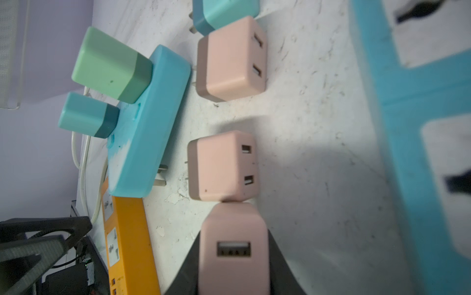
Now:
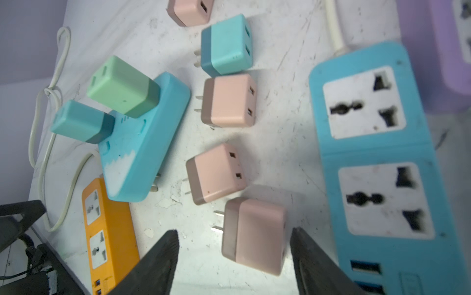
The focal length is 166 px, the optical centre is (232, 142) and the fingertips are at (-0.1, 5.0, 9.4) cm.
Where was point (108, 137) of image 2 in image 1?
[114, 130]
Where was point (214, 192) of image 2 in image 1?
[212, 193]
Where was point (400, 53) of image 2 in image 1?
out of view
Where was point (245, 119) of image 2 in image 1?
[250, 79]
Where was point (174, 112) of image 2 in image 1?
[171, 91]
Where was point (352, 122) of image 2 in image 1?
[450, 23]
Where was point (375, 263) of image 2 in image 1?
out of view
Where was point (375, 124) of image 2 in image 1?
out of view
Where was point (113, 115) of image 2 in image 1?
[118, 107]
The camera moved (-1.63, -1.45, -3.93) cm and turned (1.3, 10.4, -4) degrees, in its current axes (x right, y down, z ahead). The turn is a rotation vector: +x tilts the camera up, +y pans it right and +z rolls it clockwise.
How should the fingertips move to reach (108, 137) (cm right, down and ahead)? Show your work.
In image 1: (114, 130)
Lens distortion: small
With the camera's turn undone = (114, 130) rotated by (-1.3, -10.4, 4) degrees = (63, 121)
Parallax in x = 63 − 108 = -45 px
Pixels from centre = 63 − 232 = -169 px
Depth = (focal length × move right − pixels from centre × move ahead) / parallax = (166 × (-1.63) − (-169) × (-3.93)) / (-45) = (-270.58 − 664.17) / (-45) = -934.75 / (-45) = 20.8 cm
Right of the camera = (x − centre x) × depth / focal length = (108 − 232) × 20.8 / 166 = -15.5 cm
Down from the camera = (y − centre y) × depth / focal length = (137 − 142) × 20.8 / 166 = -0.6 cm
From the fingertips = (right, down, depth) − fingertips = (-15.5, -0.6, 20.8) − (-0.1, 5.0, 9.4) = (-15.4, -5.6, 11.4) cm
Would the fingertips close on that exact spot? no
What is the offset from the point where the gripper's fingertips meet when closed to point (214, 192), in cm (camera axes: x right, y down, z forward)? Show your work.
In image 1: (212, 193)
Lens distortion: small
With the camera's turn undone = (212, 193) rotated by (-1.3, -10.4, 4) degrees = (176, 197)
Parallax in x = 176 − 214 = -38 px
Pixels from centre = 176 − 232 = -56 px
Depth = (focal length × move right − pixels from centre × move ahead) / parallax = (166 × (-1.63) − (-56) × (-3.93)) / (-38) = (-270.58 − 220.08) / (-38) = -490.66 / (-38) = 12.9 cm
Right of the camera ≈ -1.5 cm
Down from the camera ≈ 3.6 cm
From the fingertips = (right, down, depth) − fingertips = (-1.5, 3.6, 12.9) − (-0.1, 5.0, 9.4) = (-1.4, -1.4, 3.5) cm
Would the fingertips close on that exact spot? no
